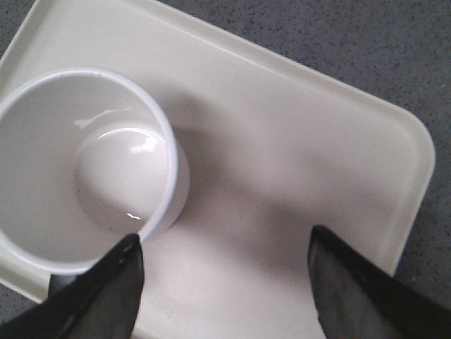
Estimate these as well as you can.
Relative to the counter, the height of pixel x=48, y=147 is 4.4 cm.
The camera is 24.9 cm above the counter.
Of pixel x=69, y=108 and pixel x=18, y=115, pixel x=18, y=115 is higher.
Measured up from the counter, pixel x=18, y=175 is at 6.4 cm.
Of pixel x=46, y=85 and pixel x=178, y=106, pixel x=178, y=106 is lower.
